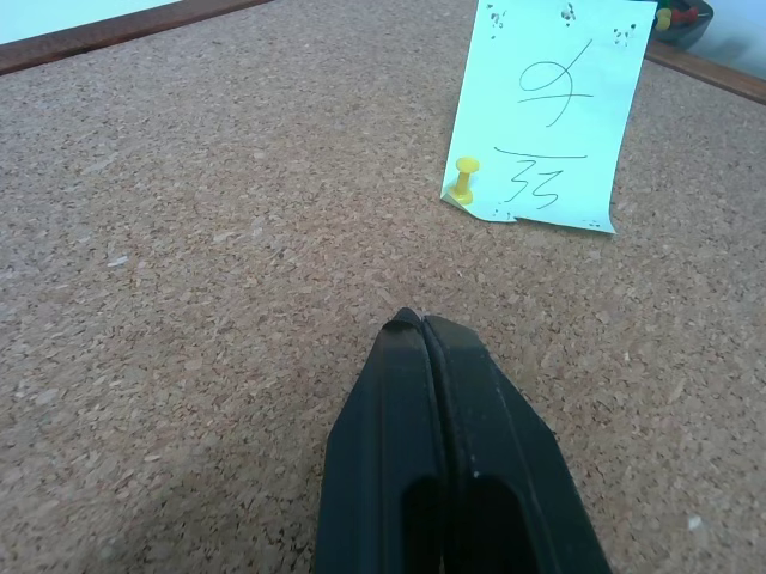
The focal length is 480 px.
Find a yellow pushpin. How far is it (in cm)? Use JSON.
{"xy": [467, 164], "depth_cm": 13.1}
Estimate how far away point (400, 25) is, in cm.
21.3
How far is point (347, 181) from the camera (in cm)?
14.0
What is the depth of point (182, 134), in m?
0.15
